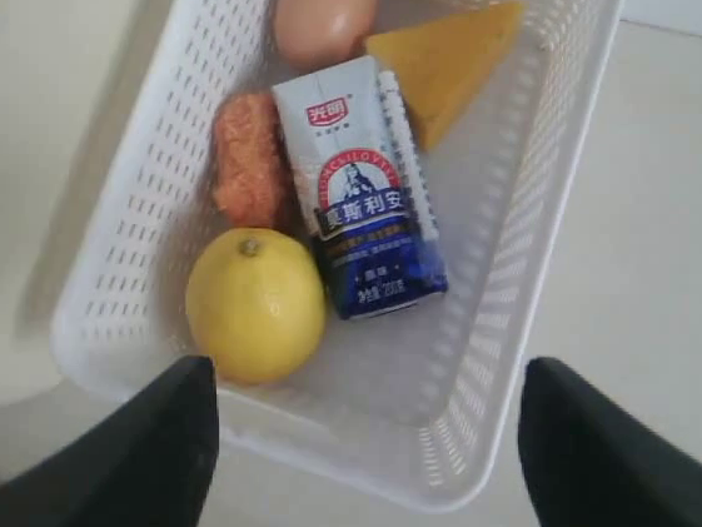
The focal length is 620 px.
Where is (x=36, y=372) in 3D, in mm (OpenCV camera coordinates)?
(-124, 43, 252)

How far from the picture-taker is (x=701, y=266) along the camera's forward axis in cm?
26.9

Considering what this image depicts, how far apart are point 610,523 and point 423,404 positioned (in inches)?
7.50

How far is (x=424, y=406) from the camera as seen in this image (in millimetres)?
272

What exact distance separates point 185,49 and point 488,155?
0.14 m

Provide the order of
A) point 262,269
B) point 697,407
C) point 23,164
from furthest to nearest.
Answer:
point 697,407, point 262,269, point 23,164

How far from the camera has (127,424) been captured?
0.298ft

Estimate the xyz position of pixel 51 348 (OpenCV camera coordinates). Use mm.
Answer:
(-96, 27, 205)

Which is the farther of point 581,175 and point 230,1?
point 581,175

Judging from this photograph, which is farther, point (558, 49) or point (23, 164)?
point (558, 49)

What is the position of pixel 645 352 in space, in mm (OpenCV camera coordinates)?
(127, 38, 268)

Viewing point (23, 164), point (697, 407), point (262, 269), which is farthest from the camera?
point (697, 407)

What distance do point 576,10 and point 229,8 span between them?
13.9 centimetres

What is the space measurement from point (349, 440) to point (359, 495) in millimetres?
66

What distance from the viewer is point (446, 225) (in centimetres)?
27.8

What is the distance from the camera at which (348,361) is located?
0.28 m

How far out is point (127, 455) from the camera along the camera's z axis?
8.3cm

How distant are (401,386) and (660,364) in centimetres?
11.1

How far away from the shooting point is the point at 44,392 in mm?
295

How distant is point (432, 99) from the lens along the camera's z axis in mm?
253

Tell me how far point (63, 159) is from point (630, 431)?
0.621 feet

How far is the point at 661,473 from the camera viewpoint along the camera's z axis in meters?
0.08

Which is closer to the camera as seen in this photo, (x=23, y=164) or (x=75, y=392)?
(x=23, y=164)
